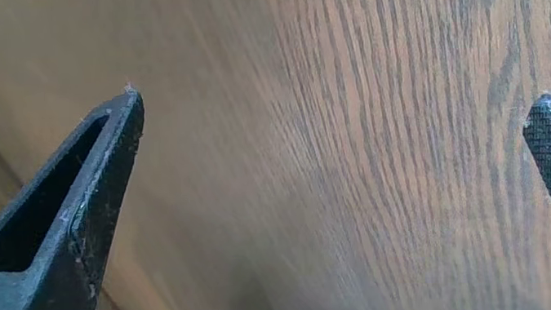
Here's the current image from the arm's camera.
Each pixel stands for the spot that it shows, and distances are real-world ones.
How much distance lies between point [194, 298] and point [302, 24], point to point? No need to be exact. Use a full sentence. Point [194, 298] and point [302, 24] are 490 mm apart.
is point [218, 96] closer than 100 mm to the camera No
Distance, point [68, 108] to point [157, 215]? No need to be exact. Use a full sentence. The vector from point [68, 108] to point [157, 215] has a length of 140 mm.
Would you say point [370, 223] lies more than 700 mm from where the camera is? No
does the camera sit more than 100 mm from point [390, 185] Yes
Camera-to-point [194, 298] range? No need to be exact. Use a full sentence. In camera coordinates, point [194, 298] has a depth of 666 mm.
How far away from the viewer does point [302, 24] sit? No need to be exact. Use a full sentence. The distance from the camera to point [302, 24] is 255 mm.
